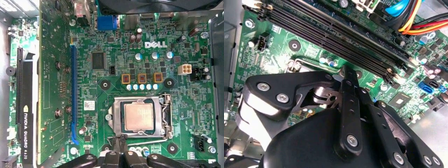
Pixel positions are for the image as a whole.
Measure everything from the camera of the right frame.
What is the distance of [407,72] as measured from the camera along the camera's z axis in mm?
137

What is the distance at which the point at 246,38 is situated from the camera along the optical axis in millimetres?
135

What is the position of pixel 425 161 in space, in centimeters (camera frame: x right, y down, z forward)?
(5.2, 4.6, 7.9)

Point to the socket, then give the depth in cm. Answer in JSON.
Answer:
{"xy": [299, 65], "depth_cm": 15.1}

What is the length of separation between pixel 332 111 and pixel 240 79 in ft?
0.442

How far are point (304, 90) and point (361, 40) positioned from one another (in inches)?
2.96

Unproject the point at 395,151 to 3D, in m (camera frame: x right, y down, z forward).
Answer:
(0.032, 0.036, 0.072)

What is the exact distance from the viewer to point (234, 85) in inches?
6.58

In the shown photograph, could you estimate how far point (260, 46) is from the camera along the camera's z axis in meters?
0.131

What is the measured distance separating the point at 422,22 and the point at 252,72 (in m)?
0.170

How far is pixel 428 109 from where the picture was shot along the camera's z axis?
0.194 metres

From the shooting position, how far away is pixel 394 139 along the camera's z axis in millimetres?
81

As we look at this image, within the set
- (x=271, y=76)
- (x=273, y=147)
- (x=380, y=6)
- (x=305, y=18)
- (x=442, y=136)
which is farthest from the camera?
(x=442, y=136)

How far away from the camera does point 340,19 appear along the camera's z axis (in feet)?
0.338

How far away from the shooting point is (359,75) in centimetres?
16.1

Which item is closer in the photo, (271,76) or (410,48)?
(271,76)

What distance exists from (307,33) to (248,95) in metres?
0.081
